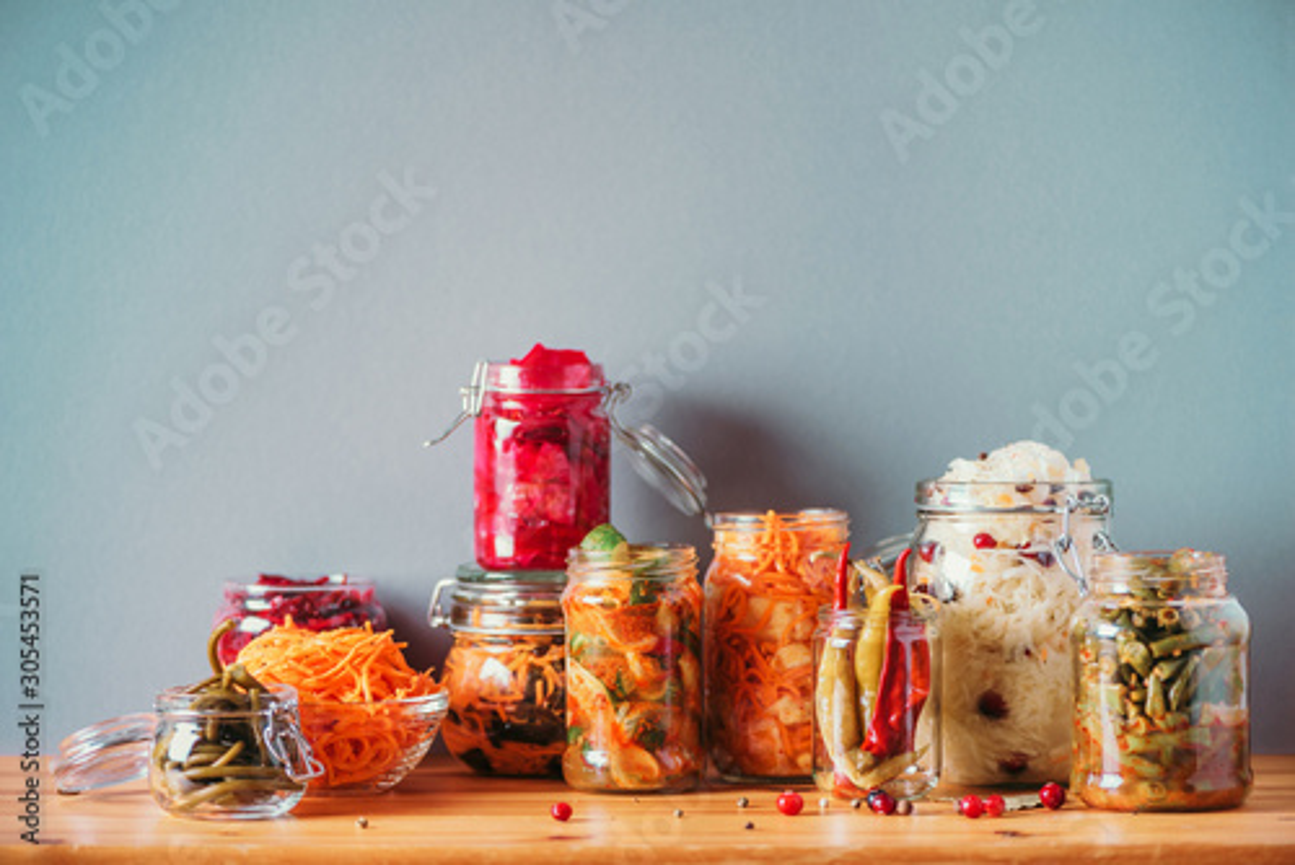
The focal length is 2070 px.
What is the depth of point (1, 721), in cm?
124.5
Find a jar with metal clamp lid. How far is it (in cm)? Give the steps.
Position in the image: (555, 457)
Edges: (426, 444), (682, 451)
Span in pixels = √((682 - 426)² + (451 - 444)²) = 256 px
Real span ≈ 14.4 cm
Distance from the camera = focal length × real span / span in pixels = 2070 × 14.4 / 256 = 116.4 cm
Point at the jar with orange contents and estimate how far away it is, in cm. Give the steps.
Position in the image: (767, 638)
Edges: (752, 780), (780, 514)
Span in pixels = √((780 - 752)² + (780 - 514)²) = 267 px
Real span ≈ 14.6 cm
Distance from the camera = focal length × real span / span in pixels = 2070 × 14.6 / 267 = 113.2 cm
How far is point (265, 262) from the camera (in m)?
1.247
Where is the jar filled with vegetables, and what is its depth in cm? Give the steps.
Position in the image: (1006, 607)
Edges: (1001, 786), (1016, 444)
Span in pixels = √((1016 - 1001)² + (786 - 444)²) = 342 px
Real span ≈ 18.3 cm
Distance from the camera = focal length × real span / span in pixels = 2070 × 18.3 / 342 = 110.8 cm
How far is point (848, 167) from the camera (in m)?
1.242
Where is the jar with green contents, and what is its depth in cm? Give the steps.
Position in the image: (1161, 685)
Edges: (1159, 552), (1164, 809)
Span in pixels = √((1164 - 1159)² + (809 - 552)²) = 257 px
Real span ≈ 12.9 cm
Distance from the camera = focal length × real span / span in pixels = 2070 × 12.9 / 257 = 103.9 cm
